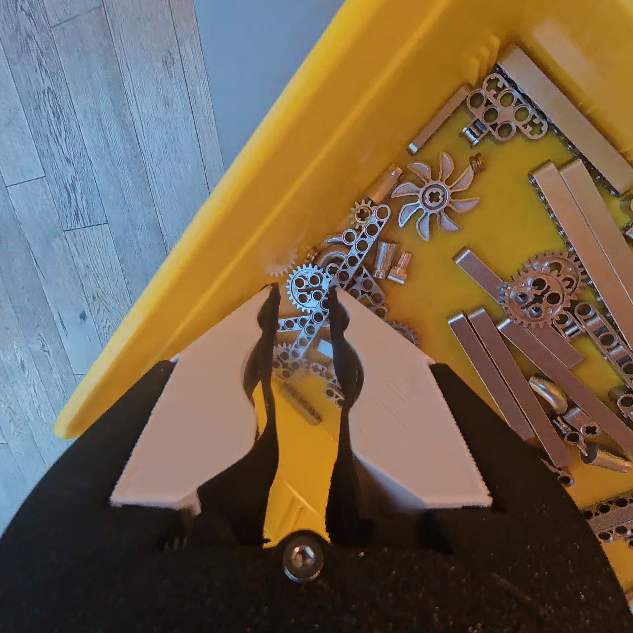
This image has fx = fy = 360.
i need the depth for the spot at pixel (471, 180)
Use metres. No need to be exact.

0.15 m

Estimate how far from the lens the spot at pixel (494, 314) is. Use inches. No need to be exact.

7 in

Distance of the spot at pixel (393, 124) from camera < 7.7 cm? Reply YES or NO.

NO

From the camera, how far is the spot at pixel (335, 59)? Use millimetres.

71 mm

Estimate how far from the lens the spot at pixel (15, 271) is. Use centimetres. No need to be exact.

115 cm

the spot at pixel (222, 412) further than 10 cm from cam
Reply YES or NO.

NO

